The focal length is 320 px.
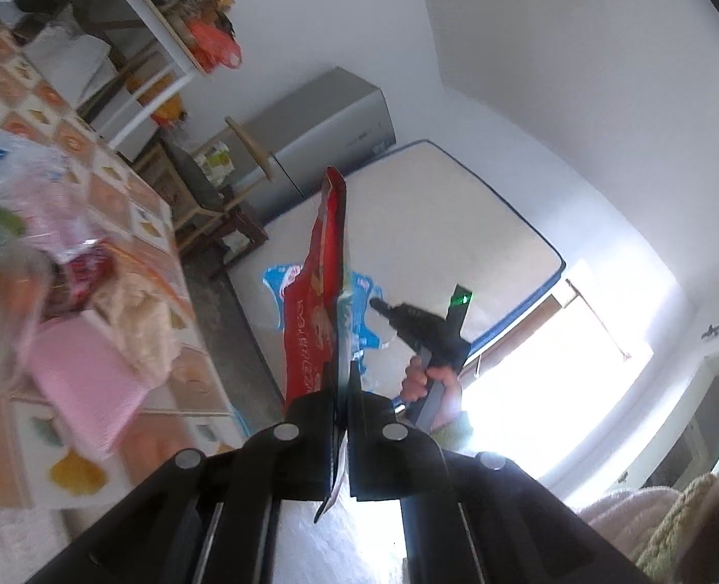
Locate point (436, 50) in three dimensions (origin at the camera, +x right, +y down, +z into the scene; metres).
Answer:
(0.790, -2.337, 2.332)

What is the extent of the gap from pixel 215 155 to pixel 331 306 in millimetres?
2264

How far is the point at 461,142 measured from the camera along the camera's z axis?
2.592 metres

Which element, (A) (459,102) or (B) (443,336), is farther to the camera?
(A) (459,102)

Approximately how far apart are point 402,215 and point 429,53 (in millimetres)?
1873

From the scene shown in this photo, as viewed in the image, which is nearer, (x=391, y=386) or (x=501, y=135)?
(x=391, y=386)

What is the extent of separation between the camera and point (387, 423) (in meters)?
0.083

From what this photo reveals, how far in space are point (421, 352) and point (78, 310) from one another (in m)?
0.428

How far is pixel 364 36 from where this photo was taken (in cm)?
196.0

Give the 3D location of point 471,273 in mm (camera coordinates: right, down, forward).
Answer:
(645, -105, 1729)

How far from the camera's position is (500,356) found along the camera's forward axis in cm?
250.5

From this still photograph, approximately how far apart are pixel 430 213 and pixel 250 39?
1808 mm

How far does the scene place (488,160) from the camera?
2487 millimetres

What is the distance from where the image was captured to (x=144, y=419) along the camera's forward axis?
0.187 meters

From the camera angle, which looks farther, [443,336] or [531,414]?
[531,414]

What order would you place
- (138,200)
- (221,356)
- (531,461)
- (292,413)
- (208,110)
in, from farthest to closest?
(531,461) → (208,110) → (221,356) → (138,200) → (292,413)

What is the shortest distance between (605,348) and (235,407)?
3.059 m

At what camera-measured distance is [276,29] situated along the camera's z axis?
1.626 meters

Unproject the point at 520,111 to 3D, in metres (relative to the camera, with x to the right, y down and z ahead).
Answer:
(1.426, -1.567, 2.155)

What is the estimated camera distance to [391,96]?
253.8cm

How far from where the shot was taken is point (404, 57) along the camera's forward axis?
2270 millimetres

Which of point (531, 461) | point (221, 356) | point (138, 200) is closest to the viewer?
point (138, 200)

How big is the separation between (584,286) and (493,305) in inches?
60.16
